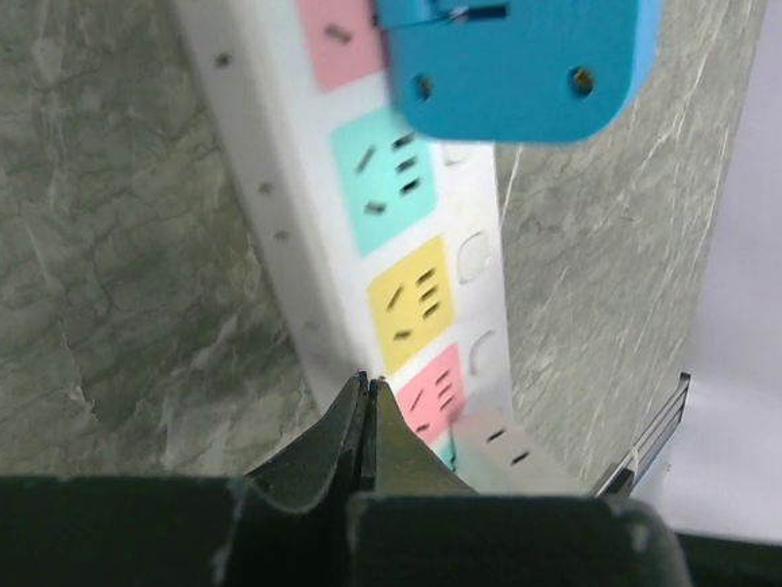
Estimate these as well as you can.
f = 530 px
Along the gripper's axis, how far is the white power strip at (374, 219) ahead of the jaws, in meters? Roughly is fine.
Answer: 0.03 meters
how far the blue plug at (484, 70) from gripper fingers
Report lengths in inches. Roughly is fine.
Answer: 3 inches
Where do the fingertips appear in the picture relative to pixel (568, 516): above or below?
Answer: Above
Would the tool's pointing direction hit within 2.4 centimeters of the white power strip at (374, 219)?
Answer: No
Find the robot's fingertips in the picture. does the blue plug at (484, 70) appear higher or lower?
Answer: Higher
